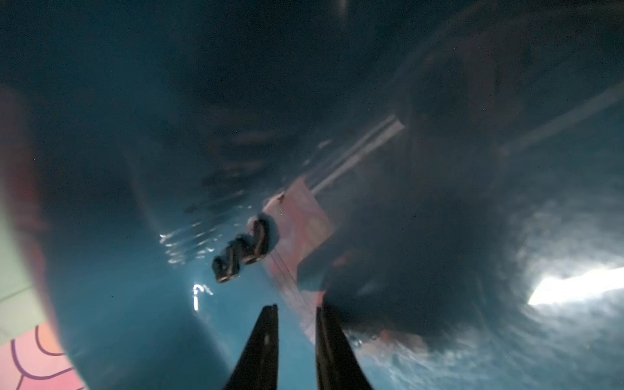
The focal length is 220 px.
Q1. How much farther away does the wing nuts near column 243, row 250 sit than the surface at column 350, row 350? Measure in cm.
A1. 4.4

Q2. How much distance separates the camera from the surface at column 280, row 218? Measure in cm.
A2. 9.7

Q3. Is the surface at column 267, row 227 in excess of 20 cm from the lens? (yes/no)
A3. No.

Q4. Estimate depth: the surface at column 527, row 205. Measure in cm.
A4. 5.3

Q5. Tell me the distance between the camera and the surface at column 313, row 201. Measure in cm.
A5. 8.6

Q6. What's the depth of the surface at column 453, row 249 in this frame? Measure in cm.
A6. 6.5

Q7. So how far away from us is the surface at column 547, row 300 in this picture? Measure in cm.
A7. 5.7

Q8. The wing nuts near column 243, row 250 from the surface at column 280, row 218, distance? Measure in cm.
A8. 3.0

